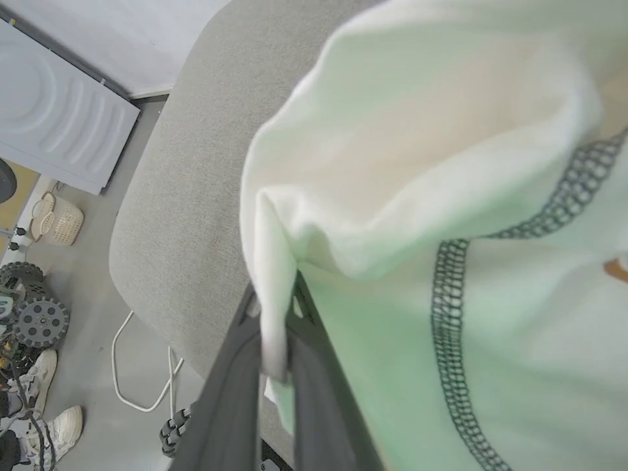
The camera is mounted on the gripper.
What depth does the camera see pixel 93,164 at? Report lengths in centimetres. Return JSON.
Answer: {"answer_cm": 129}
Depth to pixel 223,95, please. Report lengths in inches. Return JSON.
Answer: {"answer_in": 15}
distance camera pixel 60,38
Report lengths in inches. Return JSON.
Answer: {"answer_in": 44}
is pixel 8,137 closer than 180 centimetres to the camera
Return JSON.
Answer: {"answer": true}
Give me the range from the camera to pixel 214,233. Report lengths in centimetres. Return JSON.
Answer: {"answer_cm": 30}
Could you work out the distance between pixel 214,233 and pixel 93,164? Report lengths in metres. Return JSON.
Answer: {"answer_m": 1.34}
